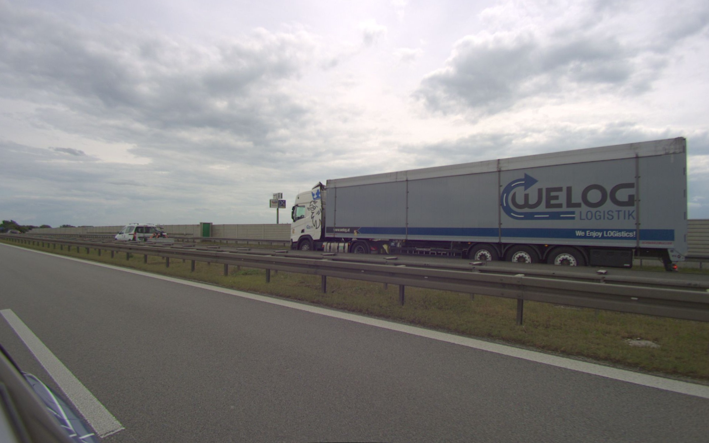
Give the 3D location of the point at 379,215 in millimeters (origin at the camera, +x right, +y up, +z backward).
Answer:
(1367, 222, -16289)

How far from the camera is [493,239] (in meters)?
13.0

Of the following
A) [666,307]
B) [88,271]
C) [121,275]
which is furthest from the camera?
[88,271]

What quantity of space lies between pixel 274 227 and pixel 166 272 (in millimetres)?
24816

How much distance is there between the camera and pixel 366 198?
55.1 feet

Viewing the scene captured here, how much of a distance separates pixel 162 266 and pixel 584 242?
47.0 ft

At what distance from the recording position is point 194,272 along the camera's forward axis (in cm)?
1173

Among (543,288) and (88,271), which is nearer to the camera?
(543,288)

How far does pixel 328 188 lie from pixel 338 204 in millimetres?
986

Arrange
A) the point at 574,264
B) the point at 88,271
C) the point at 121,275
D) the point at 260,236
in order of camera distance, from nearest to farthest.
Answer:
the point at 574,264 < the point at 121,275 < the point at 88,271 < the point at 260,236

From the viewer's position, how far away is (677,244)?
9.81 meters

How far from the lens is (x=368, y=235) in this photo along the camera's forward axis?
16.6m

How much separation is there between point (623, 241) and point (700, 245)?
1.61 metres

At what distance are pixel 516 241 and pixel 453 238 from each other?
2.25 metres

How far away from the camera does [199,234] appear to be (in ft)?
148

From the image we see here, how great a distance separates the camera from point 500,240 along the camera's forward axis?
12.8m

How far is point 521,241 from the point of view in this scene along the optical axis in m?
12.4

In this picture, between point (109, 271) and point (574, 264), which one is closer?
point (574, 264)

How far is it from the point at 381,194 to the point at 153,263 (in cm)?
979

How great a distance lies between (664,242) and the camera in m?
9.97

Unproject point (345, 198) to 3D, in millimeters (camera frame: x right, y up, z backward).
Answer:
(-182, 1029, -17740)

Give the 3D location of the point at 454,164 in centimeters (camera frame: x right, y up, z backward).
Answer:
(402, 207, -1404)
